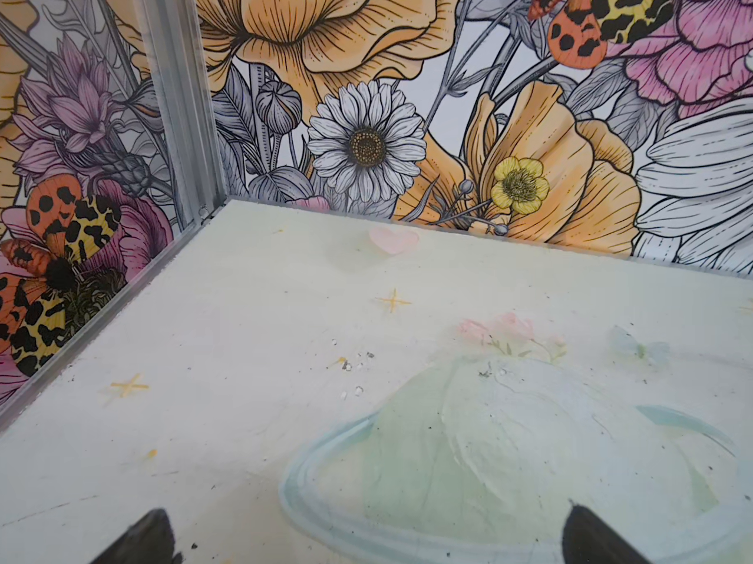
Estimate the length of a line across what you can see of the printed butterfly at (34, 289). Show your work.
Actual size ≈ 12.6 cm
Endpoints: (6, 349), (81, 191)
Size in the image = √((81 - 6)² + (349 - 191)²) = 175 px
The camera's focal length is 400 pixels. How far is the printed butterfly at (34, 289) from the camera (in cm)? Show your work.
Distance = focal length × actual size / size in the image = 400 × 12.6 / 175 = 28.8 cm
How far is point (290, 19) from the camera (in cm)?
37.6
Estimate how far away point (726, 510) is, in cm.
21.6
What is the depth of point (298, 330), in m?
0.30
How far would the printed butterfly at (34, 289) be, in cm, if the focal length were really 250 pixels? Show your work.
Distance = focal length × actual size / size in the image = 250 × 12.6 / 175 = 18.0 cm
